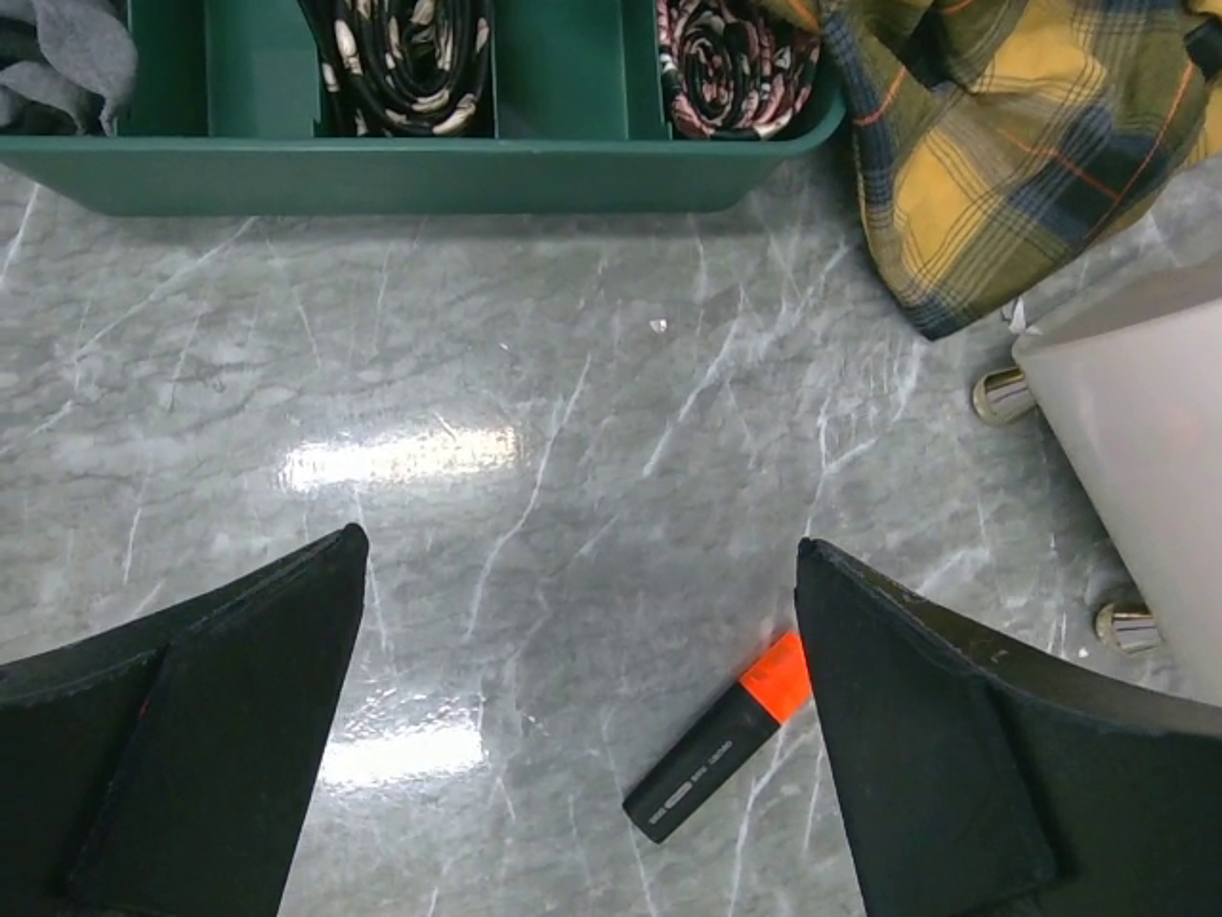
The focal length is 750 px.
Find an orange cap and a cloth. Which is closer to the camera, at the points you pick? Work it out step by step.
Orange cap: pixel (778, 679), depth ≈ 31.9 cm
Cloth: pixel (405, 62), depth ≈ 28.4 cm
Compare the depths: 28.4 < 31.9
Answer: cloth
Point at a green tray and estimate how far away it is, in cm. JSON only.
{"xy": [596, 48], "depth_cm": 33.0}
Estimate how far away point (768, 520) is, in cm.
33.7
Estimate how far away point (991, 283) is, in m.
0.322
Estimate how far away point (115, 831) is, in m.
0.075
